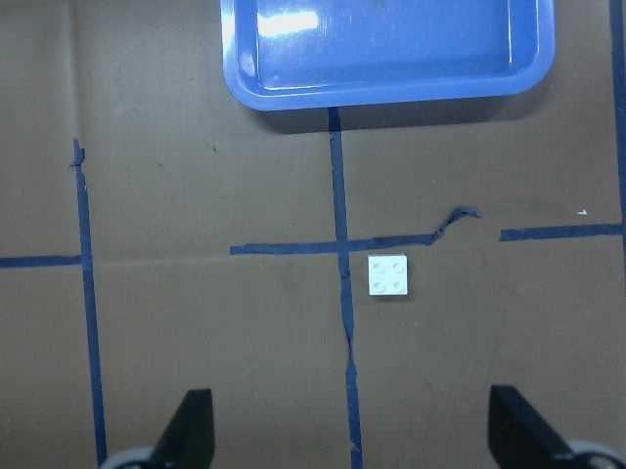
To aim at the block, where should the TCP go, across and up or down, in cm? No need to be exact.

right: 5 / up: 1

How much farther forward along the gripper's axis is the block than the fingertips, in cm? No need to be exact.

22

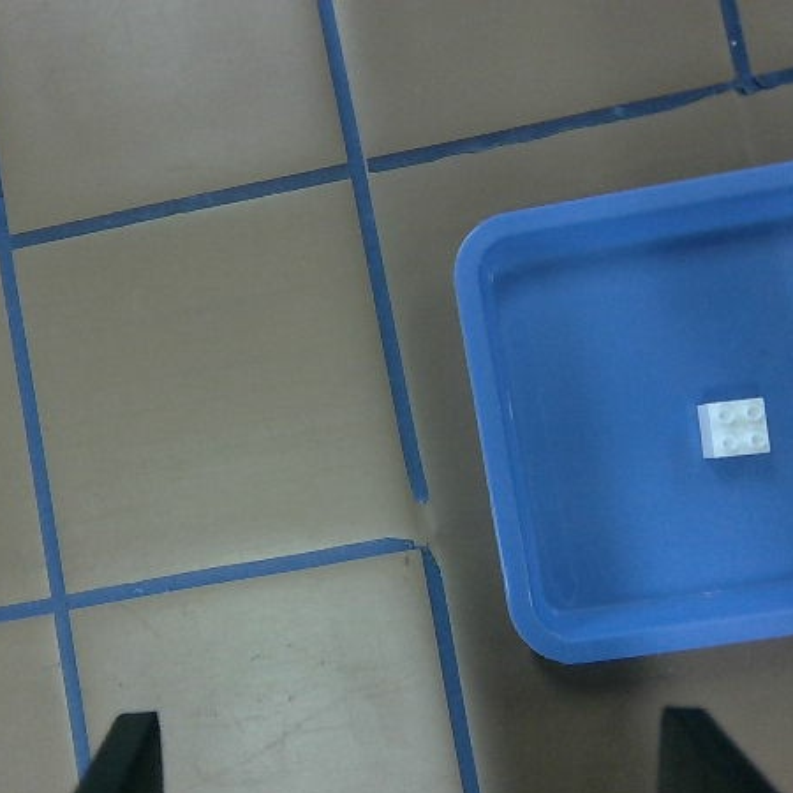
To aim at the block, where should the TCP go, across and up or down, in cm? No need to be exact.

right: 21 / up: 2

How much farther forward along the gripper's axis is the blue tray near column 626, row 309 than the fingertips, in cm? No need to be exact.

36

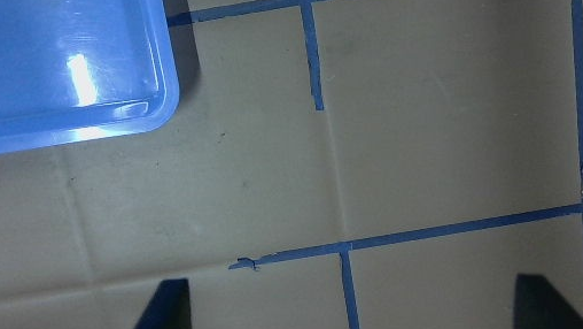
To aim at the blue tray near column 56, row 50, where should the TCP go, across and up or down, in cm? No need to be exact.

left: 24 / up: 7

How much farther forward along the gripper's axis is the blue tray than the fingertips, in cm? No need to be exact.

32

